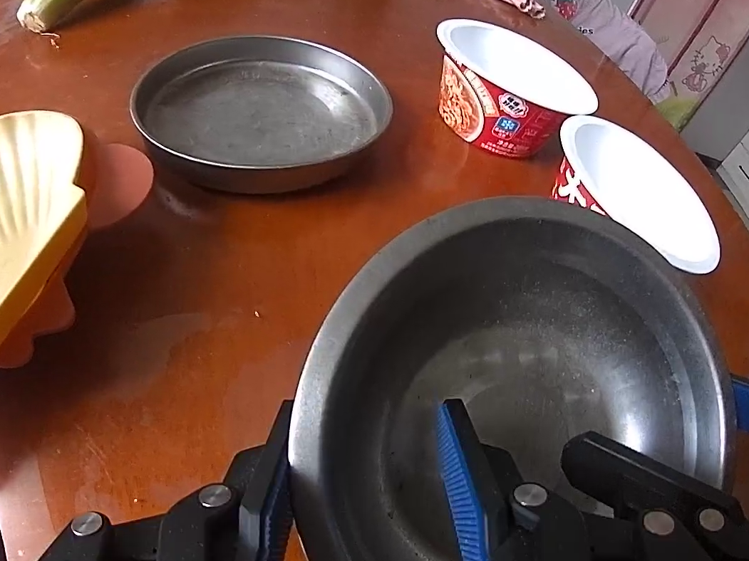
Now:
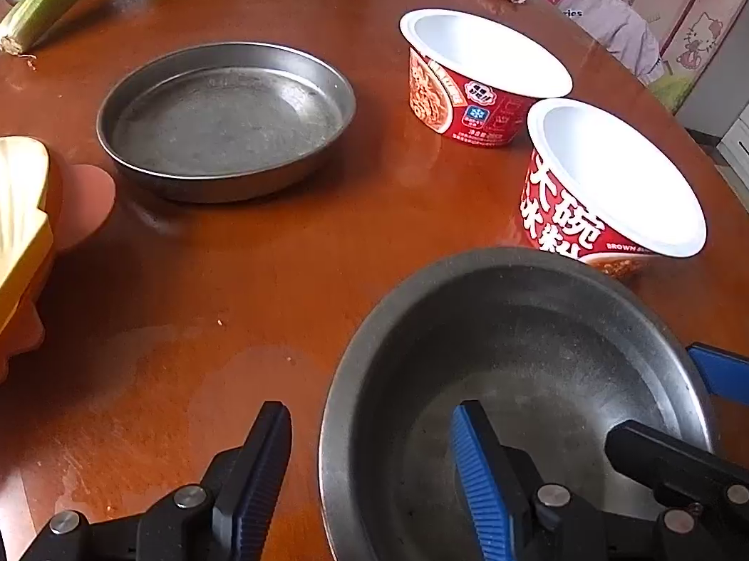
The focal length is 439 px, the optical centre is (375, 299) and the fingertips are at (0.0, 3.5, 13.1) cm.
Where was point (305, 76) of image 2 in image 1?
[338, 76]
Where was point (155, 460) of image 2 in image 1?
[187, 451]
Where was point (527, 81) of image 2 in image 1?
[558, 97]
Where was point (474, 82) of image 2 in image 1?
[509, 94]
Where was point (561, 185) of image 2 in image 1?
[592, 199]
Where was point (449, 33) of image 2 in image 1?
[483, 43]
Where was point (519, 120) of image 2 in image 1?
[546, 134]
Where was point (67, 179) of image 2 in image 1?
[101, 157]
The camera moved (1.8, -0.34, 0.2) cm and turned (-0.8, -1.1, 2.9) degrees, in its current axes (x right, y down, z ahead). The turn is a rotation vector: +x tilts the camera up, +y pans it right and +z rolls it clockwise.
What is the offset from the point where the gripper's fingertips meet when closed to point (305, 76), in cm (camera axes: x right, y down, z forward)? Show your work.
Same point in image 1: (338, 76)
Lens distortion: too large to triangulate
Depth ≈ 24.2 cm
Right of the camera ≈ -4.3 cm
Down from the camera ≈ -13.7 cm
Offset = (right, down, depth) - fingertips = (-4.3, -13.7, 24.2) - (0.0, 3.5, 13.1) = (-4.3, -17.2, 11.1) cm
Between the fingers? no
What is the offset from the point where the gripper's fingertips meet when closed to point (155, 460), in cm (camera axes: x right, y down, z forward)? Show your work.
Same point in image 1: (187, 451)
Lens distortion: too large to triangulate
Depth ≈ 12.8 cm
Right of the camera ≈ -7.5 cm
Down from the camera ≈ 5.4 cm
Offset = (right, down, depth) - fingertips = (-7.5, 5.4, 12.8) - (0.0, 3.5, 13.1) = (-7.5, 1.9, -0.3) cm
Between the fingers? no
